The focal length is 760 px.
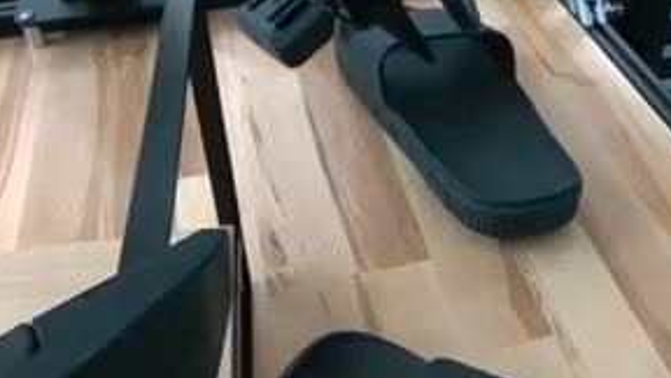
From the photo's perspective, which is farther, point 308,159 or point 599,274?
point 308,159

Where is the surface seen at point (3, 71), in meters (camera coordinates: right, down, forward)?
(-0.246, -0.089, 0.583)

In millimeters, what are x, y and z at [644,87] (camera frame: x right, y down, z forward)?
(221, -72, 518)

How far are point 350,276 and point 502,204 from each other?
9.0cm

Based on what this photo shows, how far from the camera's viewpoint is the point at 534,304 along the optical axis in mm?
386

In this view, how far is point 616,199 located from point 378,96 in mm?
159

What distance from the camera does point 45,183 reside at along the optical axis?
19.03 inches

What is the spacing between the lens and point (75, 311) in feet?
0.271

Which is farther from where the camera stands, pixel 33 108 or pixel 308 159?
pixel 33 108

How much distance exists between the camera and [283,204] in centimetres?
45.5

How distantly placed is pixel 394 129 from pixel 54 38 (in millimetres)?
303

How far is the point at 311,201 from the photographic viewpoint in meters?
0.455

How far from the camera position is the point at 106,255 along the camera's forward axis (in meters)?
0.369

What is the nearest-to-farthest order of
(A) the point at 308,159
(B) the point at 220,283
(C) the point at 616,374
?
(B) the point at 220,283 < (C) the point at 616,374 < (A) the point at 308,159

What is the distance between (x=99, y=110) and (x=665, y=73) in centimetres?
55.1

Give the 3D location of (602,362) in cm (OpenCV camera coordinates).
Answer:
(12.9, 8.3, 35.7)

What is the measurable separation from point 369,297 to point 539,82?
0.227m

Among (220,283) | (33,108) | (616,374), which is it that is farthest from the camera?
(33,108)

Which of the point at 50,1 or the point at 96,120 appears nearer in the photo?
the point at 96,120

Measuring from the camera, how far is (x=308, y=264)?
417 millimetres

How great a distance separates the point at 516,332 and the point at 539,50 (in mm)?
266

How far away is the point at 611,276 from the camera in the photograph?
1.296 feet

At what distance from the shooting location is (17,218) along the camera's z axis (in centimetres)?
46.1
